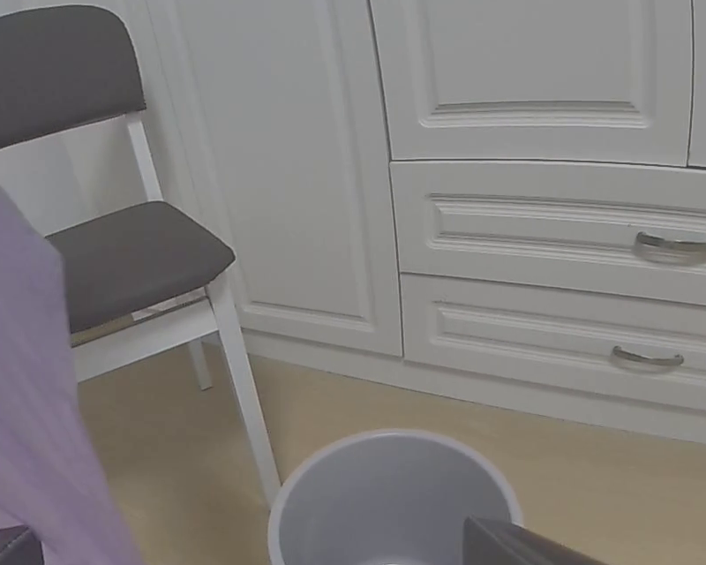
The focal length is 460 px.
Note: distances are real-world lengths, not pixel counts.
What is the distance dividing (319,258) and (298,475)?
0.450 metres

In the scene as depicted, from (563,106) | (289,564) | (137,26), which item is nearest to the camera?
(289,564)

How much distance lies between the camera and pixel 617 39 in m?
0.490

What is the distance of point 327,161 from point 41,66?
0.483 meters

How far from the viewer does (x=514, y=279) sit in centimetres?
68.8

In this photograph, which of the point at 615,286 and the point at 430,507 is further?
the point at 615,286

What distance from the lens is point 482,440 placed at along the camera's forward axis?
2.503 feet

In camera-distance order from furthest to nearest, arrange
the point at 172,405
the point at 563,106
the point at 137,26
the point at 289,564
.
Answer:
the point at 172,405
the point at 137,26
the point at 563,106
the point at 289,564

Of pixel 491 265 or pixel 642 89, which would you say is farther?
pixel 491 265

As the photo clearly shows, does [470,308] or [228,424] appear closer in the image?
[470,308]

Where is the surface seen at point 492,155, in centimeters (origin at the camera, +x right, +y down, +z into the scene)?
(19.3, -17.0, 62.0)

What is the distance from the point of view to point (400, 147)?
665mm

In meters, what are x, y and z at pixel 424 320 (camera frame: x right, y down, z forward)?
(0.123, 0.063, 0.794)

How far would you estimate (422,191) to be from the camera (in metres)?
0.680

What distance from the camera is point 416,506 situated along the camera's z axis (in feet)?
1.666

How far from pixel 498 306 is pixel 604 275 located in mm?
166

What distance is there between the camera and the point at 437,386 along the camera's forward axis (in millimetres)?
856

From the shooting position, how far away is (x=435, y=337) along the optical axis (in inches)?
31.57

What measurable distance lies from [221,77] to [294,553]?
2.311 feet

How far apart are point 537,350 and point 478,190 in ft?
0.909

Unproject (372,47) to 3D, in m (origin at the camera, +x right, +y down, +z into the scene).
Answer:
(0.038, -0.324, 0.606)

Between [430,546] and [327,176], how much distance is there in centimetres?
55.4

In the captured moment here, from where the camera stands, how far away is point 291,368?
986mm
